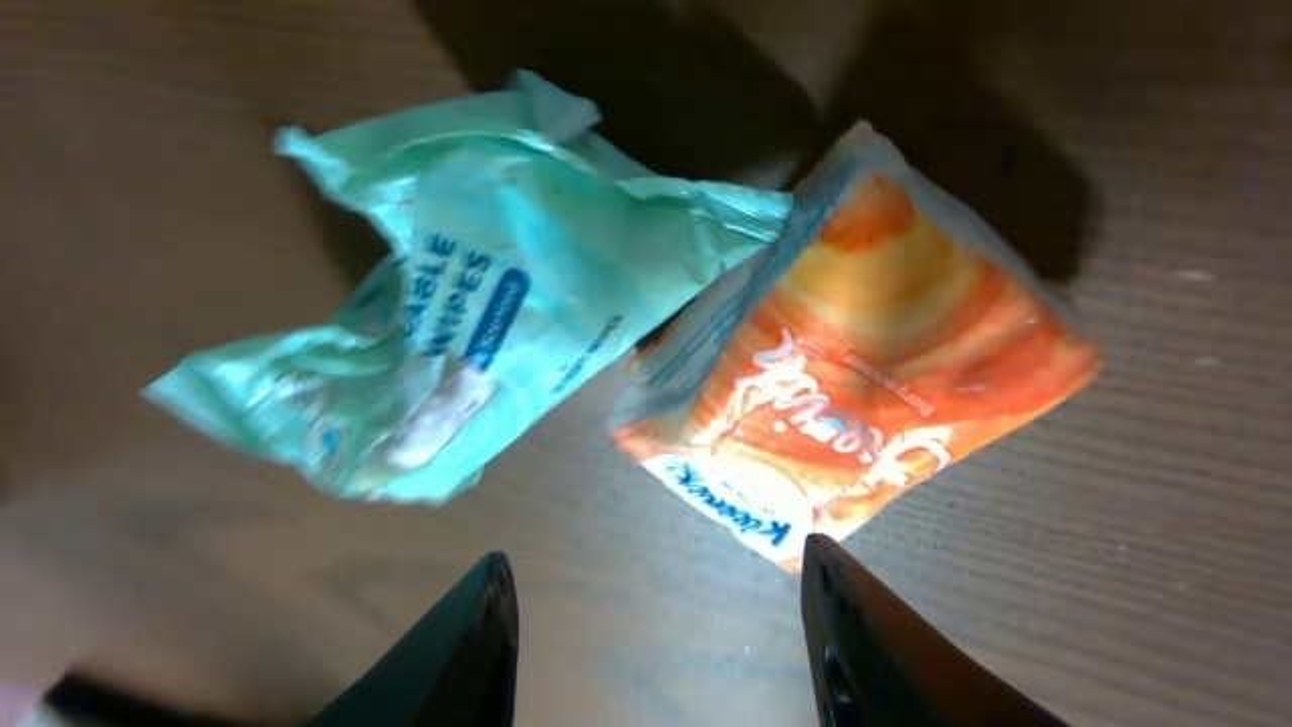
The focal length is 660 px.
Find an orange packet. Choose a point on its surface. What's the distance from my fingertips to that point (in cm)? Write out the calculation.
Where the fingertips would meet: pixel (638, 601), depth ≈ 9.5 cm
Orange packet: pixel (881, 344), depth ≈ 10.1 cm
Ahead = object depth - fingertip depth = 10.1 - 9.5 = 0.6 cm
Right of the fingertips ≈ 3.7 cm
Down from the fingertips ≈ -3.7 cm
Distance = √(ahead² + right² + down²) = √(0.6² + 3.7² + (-3.7)²) = 5.3 cm
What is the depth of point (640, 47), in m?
0.120
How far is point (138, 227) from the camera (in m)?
0.181
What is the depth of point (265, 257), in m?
0.173
